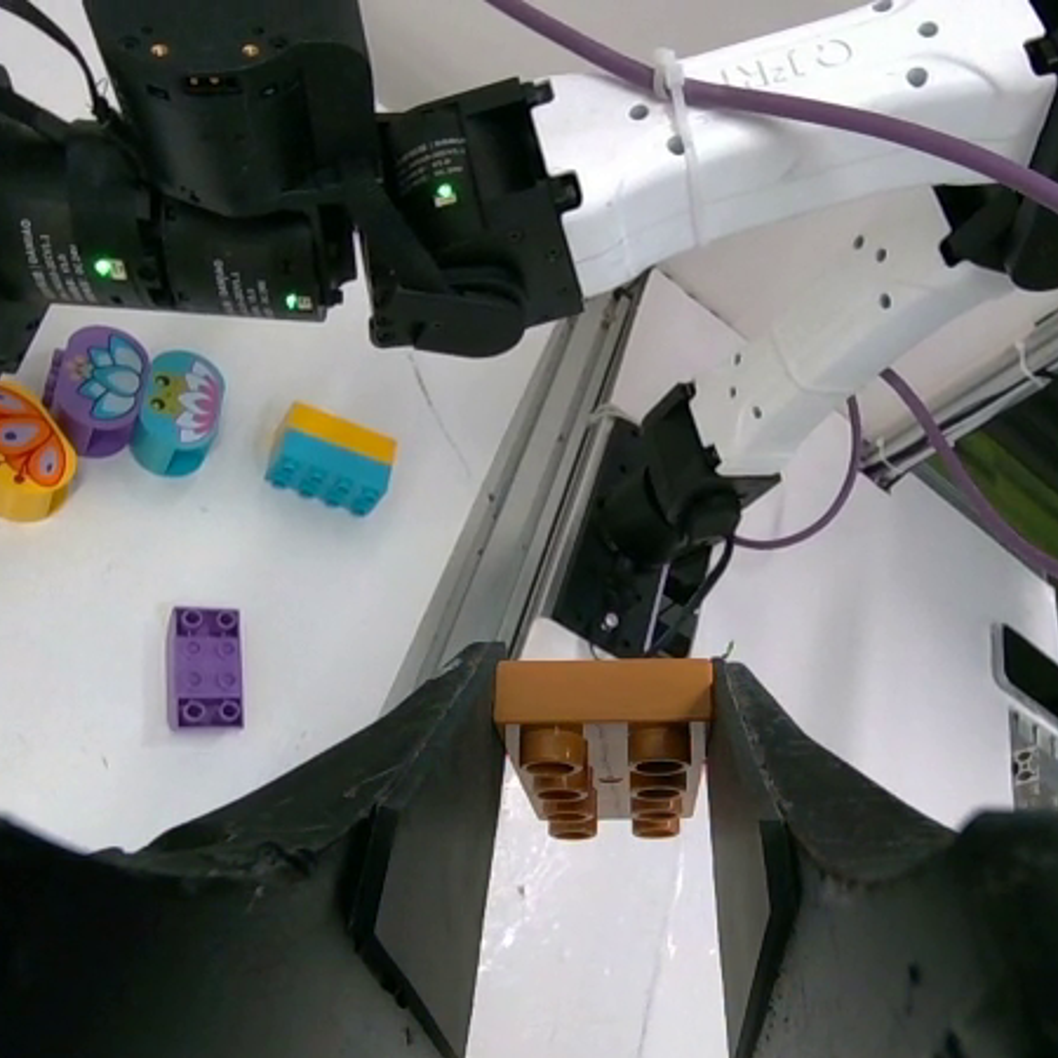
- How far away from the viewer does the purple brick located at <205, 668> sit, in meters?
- About 0.452 m
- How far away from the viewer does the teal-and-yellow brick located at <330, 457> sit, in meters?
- About 0.527 m
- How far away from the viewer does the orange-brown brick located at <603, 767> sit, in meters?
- About 0.149 m
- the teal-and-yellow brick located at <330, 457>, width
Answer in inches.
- About 2.6 in
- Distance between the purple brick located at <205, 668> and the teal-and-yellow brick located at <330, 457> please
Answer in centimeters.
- About 14.1 cm
